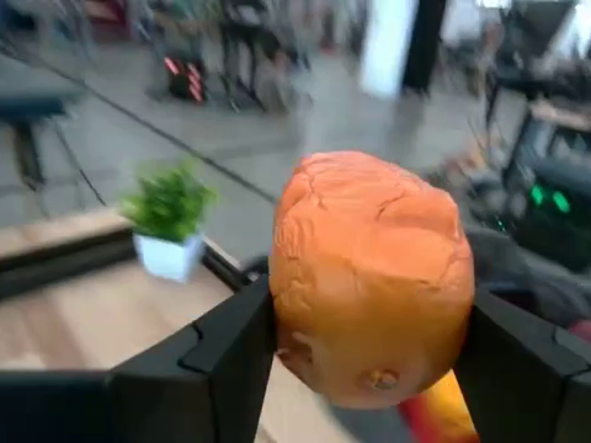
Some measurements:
Query: how wide the orange rounded toy fruit at (372, 270) is? Answer in inches. No need to be exact.
Result: 2
Query: Depth to the orange rounded toy fruit at (372, 270), please. Answer in inches. No need to be exact.
Result: 3
